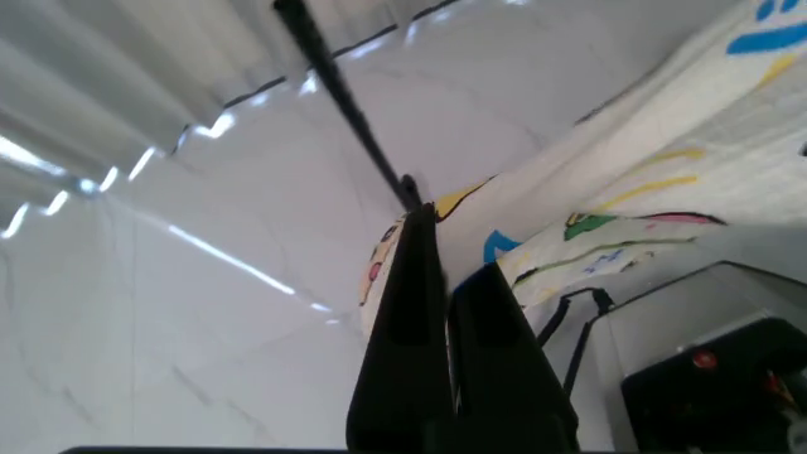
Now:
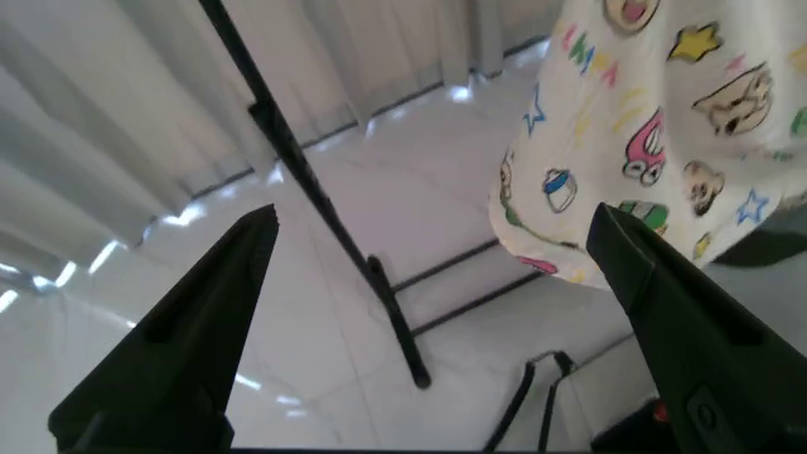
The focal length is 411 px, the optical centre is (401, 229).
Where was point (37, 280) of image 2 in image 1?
[84, 183]
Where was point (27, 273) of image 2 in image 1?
[74, 176]
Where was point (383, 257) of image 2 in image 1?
[419, 178]
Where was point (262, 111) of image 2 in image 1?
[289, 7]
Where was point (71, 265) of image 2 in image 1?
[114, 170]
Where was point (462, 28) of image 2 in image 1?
out of view
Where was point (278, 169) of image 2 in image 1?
[310, 79]
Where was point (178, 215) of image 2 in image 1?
[210, 125]
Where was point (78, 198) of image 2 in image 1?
[112, 103]
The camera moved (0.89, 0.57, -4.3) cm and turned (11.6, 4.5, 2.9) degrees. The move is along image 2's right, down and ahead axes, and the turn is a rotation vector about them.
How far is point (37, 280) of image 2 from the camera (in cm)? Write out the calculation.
Match in image 1: (84, 183)
Lens distortion: small
Corrected for the turn = (84, 183) rotated by (-11.6, -4.5, -2.9) degrees = (28, 284)
Parallax in x = 28 - 37 = -9 px, too small to triangulate
Depth by eye ~ 140.3 cm
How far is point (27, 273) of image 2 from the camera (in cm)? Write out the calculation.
Match in image 1: (74, 176)
Lens distortion: small
Corrected for the turn = (74, 176) rotated by (-11.6, -4.5, -2.9) degrees = (18, 277)
Parallax in x = 18 - 27 = -9 px, too small to triangulate
Depth by eye ~ 136.9 cm
